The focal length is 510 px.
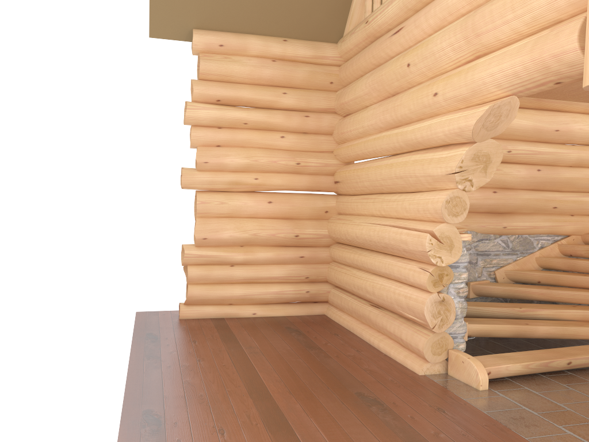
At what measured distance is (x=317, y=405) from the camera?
455cm

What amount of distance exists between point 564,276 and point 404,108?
320cm

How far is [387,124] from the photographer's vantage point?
6429 mm

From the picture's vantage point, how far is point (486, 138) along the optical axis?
15.8 feet

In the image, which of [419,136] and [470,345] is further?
[470,345]

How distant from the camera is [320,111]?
26.9 ft

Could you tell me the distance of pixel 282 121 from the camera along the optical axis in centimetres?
793

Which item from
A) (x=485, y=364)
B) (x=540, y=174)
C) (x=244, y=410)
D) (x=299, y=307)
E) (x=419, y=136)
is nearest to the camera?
(x=244, y=410)

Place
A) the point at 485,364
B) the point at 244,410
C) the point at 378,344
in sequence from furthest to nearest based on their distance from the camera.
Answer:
the point at 378,344, the point at 485,364, the point at 244,410

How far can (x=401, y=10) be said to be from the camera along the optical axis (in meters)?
6.19

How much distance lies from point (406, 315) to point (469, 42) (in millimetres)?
2940

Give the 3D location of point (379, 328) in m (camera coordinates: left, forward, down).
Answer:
(-1.09, 6.53, 1.38)

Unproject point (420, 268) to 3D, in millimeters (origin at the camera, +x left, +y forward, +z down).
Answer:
(-1378, 5594, 520)

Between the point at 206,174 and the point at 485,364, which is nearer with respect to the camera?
the point at 485,364

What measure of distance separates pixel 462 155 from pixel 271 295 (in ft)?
13.5

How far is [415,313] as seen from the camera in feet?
18.2

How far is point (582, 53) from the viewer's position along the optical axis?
351 centimetres

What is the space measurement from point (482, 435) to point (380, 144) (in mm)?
3770

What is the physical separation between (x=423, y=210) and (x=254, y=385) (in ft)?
8.48

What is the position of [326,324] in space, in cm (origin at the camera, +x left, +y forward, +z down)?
(-49, 763, 155)

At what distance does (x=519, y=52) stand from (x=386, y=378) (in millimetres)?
3329

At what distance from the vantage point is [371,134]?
23.1 ft
